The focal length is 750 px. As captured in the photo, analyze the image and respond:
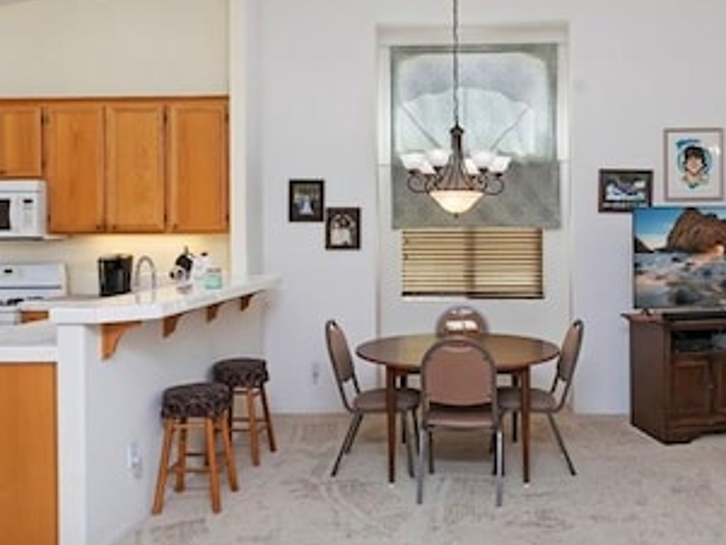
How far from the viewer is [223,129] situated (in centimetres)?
542

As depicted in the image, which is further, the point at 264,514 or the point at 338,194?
the point at 338,194

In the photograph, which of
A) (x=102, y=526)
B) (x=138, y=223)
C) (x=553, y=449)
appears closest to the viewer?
(x=102, y=526)

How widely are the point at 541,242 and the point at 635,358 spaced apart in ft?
3.67

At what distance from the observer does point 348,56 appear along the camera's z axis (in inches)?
221

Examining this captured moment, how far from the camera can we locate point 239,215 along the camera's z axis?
5301 millimetres

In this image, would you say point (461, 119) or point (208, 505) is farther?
point (461, 119)

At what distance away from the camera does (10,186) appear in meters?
5.47

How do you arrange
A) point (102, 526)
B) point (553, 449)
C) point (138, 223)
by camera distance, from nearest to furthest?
point (102, 526)
point (553, 449)
point (138, 223)

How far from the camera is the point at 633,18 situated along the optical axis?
5.29m

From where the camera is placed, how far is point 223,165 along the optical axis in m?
5.45

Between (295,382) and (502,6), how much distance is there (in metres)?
3.26

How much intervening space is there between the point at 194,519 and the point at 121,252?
2.71 metres

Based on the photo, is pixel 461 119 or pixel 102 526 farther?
pixel 461 119

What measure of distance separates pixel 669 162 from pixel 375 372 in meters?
2.76

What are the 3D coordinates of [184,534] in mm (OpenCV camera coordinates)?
(-789, 1174, 3622)

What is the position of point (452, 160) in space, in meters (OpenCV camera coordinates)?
(0.49, -0.61, 3.96)

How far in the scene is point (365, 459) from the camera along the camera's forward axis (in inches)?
182

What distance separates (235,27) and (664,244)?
11.1ft

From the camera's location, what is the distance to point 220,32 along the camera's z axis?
5.69 meters

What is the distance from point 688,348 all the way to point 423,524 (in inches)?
88.6

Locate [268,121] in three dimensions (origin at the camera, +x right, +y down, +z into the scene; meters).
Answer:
(-0.69, -1.16, 5.70)

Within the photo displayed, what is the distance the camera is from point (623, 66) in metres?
5.33
